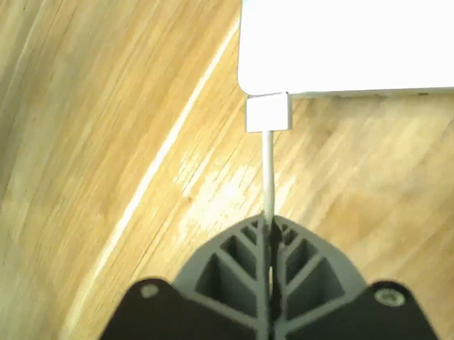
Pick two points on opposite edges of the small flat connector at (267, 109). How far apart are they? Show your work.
Physical size: about 1.3 cm
Edge pixels: (266, 95), (269, 131)
Size in the image = sqrt((269 - 266)^2 + (131 - 95)^2) = 36 px
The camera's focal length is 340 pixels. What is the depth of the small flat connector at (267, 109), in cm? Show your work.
Distance from the camera = focal length * physical size / size in the image = 340 * 1.3 / 36 = 12.3 cm
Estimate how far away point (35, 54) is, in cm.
26.9
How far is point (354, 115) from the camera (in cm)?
13.9
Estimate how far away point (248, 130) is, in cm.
12.4
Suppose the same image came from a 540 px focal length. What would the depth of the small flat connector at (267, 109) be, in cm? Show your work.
Distance from the camera = focal length * physical size / size in the image = 540 * 1.3 / 36 = 19.5 cm
